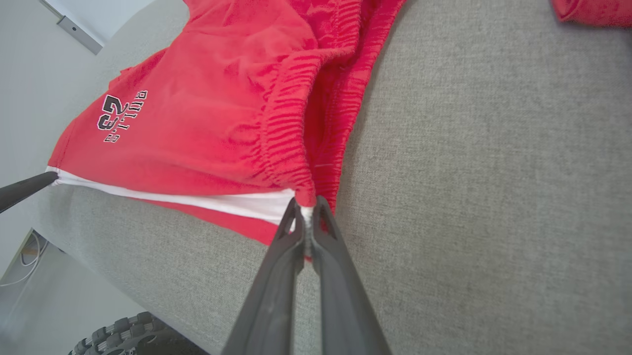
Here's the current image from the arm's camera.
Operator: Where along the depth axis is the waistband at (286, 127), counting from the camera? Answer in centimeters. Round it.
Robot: about 10 cm
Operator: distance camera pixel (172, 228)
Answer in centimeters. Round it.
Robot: about 17 cm
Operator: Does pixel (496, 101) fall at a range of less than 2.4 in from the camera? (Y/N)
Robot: N
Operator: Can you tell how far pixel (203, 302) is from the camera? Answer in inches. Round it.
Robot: about 6 in
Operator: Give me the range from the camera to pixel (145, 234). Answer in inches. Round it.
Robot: about 7 in
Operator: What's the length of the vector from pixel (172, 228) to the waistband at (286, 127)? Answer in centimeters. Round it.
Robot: about 13 cm
